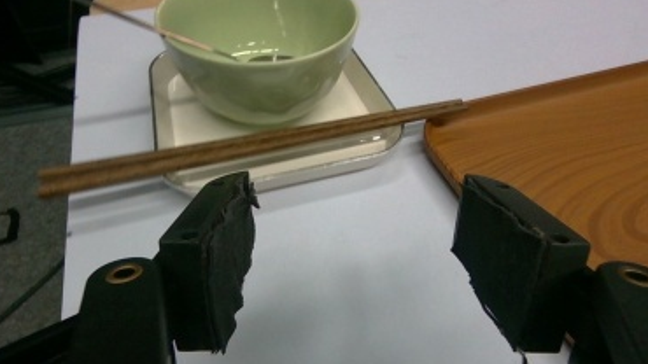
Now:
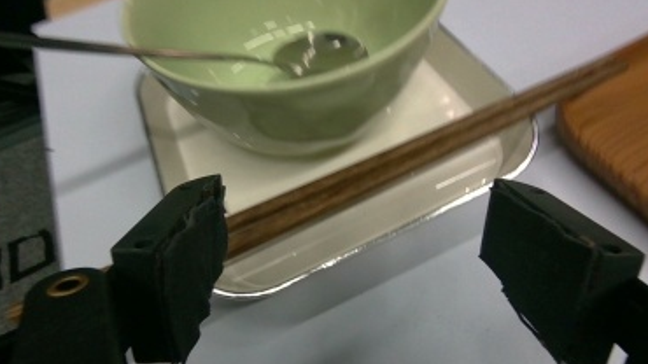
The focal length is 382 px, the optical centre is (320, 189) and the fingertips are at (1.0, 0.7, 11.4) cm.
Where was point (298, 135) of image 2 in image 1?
[251, 105]
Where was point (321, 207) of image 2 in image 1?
[254, 148]
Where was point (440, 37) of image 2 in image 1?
[354, 59]
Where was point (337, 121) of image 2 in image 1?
[277, 98]
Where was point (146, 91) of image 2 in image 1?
[156, 69]
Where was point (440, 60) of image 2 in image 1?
[353, 76]
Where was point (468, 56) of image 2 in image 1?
[371, 78]
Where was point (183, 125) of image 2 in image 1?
[176, 97]
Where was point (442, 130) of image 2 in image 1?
[341, 121]
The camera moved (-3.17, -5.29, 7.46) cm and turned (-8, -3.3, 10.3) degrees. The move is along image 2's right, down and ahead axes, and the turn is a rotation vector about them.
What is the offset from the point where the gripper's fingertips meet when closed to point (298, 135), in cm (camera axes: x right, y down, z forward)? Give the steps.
In image 1: (251, 105)
Lens distortion: small
With the camera's turn undone = (251, 105) rotated by (8, 3.3, -10.3) degrees = (252, 61)
Parallax in y = 61 - 135 = -74 px
Pixels from centre = 61 - 189 = -128 px
Depth = (focal length * move down - pixels from centre * move ahead) / parallax = (382 * (-5.29) - (-128) * 7.46) / (-74) = (-2020.78 - (-954.88)) / (-74) = -1065.9 / (-74) = 14.4 cm
Right of the camera = (x - centre x) * depth / focal length = (298 - 320) * 14.4 / 382 = -0.8 cm
Down from the camera = (y - centre y) * depth / focal length = (135 - 189) * 14.4 / 382 = -2.0 cm
Offset = (right, down, depth) - fingertips = (-0.8, -2.0, 14.4) - (1.0, 0.7, 11.4) = (-1.8, -2.7, 3.0) cm
If I closed now, would that point be between the fingertips? no
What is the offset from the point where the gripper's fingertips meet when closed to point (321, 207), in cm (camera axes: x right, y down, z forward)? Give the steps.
In image 1: (254, 148)
Lens distortion: small
With the camera's turn undone = (254, 148) rotated by (8, 3.3, -10.3) degrees = (264, 105)
Parallax in y = 105 - 207 = -102 px
Pixels from centre = 105 - 189 = -84 px
Depth = (focal length * move down - pixels from centre * move ahead) / parallax = (382 * (-5.29) - (-84) * 7.46) / (-102) = (-2020.78 - (-626.64)) / (-102) = -1394.14 / (-102) = 13.7 cm
Right of the camera = (x - centre x) * depth / focal length = (321 - 320) * 13.7 / 382 = 0.0 cm
Down from the camera = (y - centre y) * depth / focal length = (207 - 189) * 13.7 / 382 = 0.6 cm
Offset = (right, down, depth) - fingertips = (0.0, 0.6, 13.7) - (1.0, 0.7, 11.4) = (-1.0, -0.1, 2.3) cm
If I closed now, would that point be between the fingertips? no
